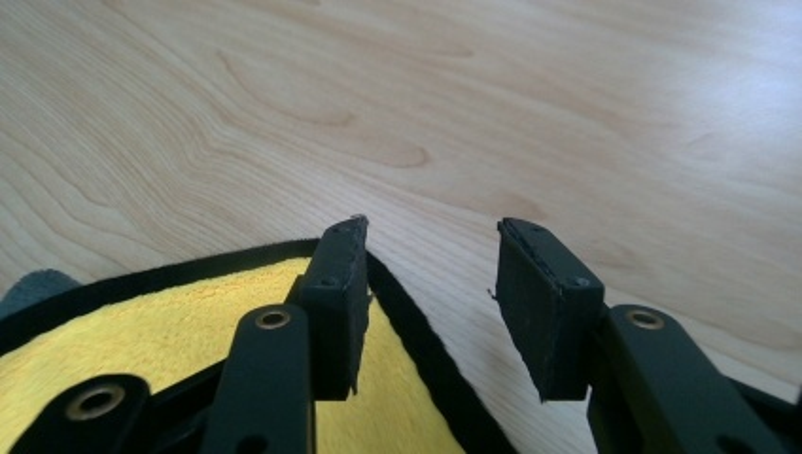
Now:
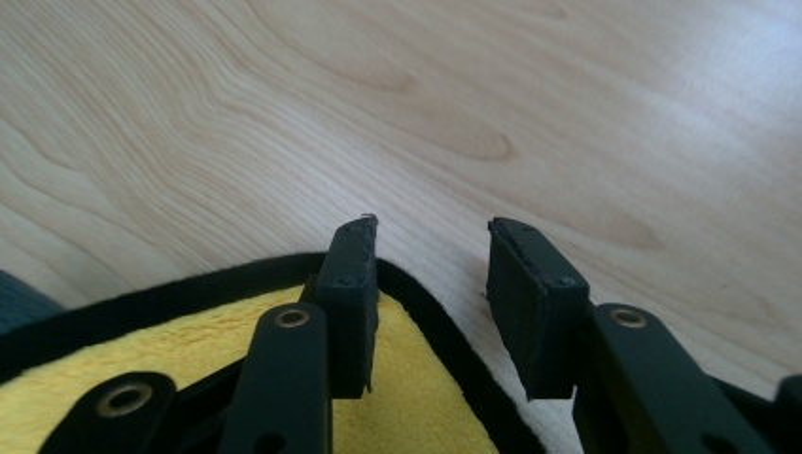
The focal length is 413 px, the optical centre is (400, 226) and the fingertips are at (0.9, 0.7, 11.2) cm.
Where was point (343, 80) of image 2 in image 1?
[301, 122]
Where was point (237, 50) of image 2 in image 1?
[225, 110]
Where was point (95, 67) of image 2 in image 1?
[125, 134]
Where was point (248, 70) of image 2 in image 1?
[233, 124]
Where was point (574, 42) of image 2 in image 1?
[479, 73]
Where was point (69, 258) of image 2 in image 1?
[104, 268]
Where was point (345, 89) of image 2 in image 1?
[303, 129]
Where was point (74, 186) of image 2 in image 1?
[109, 218]
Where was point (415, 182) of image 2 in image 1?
[353, 190]
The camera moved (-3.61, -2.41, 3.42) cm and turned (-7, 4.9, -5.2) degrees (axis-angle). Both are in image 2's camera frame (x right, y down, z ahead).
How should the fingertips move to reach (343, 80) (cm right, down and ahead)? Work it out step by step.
Match in image 1: (301, 122)
Lens distortion: small
With the camera's turn undone = (301, 122) rotated by (7, -4.9, 5.2) degrees = (271, 52)
Shift in x = 271 - 343 = -72 px
Pixels from centre = 271 - 400 = -129 px
Depth = (focal length × move right - pixels from centre × move ahead) / shift = (413 × (-3.61) - (-129) × 3.42) / (-72) = (-1490.93 - (-441.18)) / (-72) = -1049.75 / (-72) = 14.6 cm
Right of the camera = (x - centre x) × depth / focal length = (343 - 400) × 14.6 / 413 = -2.0 cm
Down from the camera = (y - centre y) × depth / focal length = (80 - 226) × 14.6 / 413 = -5.2 cm
Offset = (right, down, depth) - fingertips = (-2.0, -5.2, 14.6) - (0.9, 0.7, 11.2) = (-2.9, -5.9, 3.4) cm
Between the fingers? no
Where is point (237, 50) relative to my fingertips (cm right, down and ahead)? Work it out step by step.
Match in image 1: (225, 110)
Lens distortion: small
With the camera's turn undone = (225, 110) rotated by (7, -4.9, 5.2) degrees = (187, 28)
Shift in x = 187 - 237 = -50 px
Pixels from centre = 187 - 400 = -213 px
Depth = (focal length × move right - pixels from centre × move ahead) / shift = (413 × (-3.61) - (-213) × 3.42) / (-50) = (-1490.93 - (-728.46)) / (-50) = -762.47 / (-50) = 15.2 cm
Right of the camera ≈ -6.1 cm
Down from the camera ≈ -6.6 cm
Offset = (right, down, depth) - fingertips = (-6.1, -6.6, 15.2) - (0.9, 0.7, 11.2) = (-7.0, -7.3, 4.0) cm
Between the fingers? no
